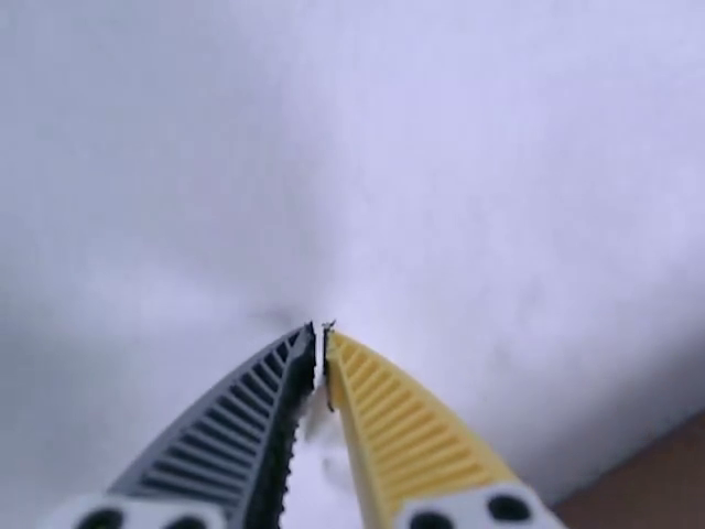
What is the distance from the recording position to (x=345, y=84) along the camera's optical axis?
0.129 m

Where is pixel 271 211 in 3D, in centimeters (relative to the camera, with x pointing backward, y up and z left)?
(-13.7, 1.6, 2.3)

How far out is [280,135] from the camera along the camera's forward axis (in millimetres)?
132

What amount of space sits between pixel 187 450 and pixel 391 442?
0.122 ft

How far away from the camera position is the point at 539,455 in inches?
6.15

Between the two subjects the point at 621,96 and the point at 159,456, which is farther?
the point at 621,96

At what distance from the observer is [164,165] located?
13.2 centimetres

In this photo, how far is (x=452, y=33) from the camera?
127 mm

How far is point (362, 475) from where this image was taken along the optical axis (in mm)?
94

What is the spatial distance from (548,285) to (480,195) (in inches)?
1.35

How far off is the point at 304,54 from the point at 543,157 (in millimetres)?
69

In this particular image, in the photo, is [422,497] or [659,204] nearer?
[422,497]

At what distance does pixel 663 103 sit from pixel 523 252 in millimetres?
53

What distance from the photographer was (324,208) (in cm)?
13.8

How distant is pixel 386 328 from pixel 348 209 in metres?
0.038

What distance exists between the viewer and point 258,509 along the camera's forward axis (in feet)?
0.267

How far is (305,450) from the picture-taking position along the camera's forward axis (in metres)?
0.148

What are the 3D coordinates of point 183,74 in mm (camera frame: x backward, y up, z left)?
(-126, 49, 43)

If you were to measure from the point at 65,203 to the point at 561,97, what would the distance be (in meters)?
0.134

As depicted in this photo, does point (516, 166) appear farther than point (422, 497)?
Yes

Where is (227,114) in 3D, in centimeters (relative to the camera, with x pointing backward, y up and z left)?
(-13.0, 4.0, 3.3)
